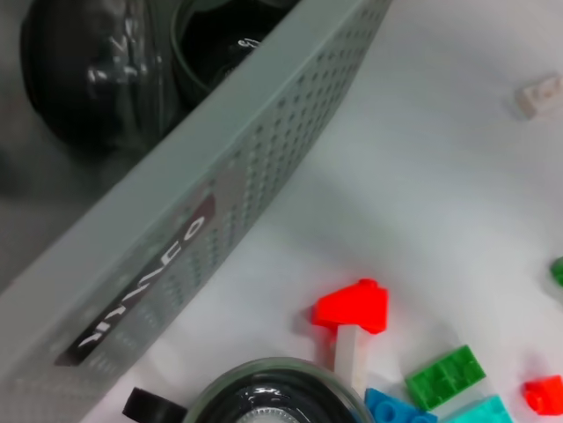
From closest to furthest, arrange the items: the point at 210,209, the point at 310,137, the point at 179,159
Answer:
the point at 179,159 < the point at 210,209 < the point at 310,137

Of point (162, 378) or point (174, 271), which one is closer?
point (174, 271)

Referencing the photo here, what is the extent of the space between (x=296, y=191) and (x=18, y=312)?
0.191 metres

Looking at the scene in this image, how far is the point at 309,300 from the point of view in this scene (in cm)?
25.5

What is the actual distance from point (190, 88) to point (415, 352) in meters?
0.158

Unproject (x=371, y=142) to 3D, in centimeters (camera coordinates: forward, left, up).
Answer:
(28.7, -5.1, 3.9)

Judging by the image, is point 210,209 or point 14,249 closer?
point 210,209

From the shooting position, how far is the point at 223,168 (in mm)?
139

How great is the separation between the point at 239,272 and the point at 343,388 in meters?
0.075

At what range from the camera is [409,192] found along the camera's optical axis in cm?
27.9

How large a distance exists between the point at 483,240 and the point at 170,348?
0.163 metres

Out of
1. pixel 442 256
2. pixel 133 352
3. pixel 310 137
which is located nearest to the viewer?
pixel 133 352

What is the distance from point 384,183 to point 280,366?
0.386ft

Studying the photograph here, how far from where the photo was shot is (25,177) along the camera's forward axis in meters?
0.259

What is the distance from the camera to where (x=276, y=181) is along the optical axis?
0.740 ft

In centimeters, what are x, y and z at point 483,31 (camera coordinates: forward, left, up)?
(32.1, -12.3, 10.9)

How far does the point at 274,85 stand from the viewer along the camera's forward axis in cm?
10.9

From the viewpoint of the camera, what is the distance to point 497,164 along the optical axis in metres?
0.291

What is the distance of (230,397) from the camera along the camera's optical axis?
0.205 m

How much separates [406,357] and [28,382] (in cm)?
17.6

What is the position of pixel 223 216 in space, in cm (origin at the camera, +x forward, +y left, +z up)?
(17.6, 1.7, 0.0)

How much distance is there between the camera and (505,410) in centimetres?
24.1

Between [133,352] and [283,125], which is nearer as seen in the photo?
[283,125]
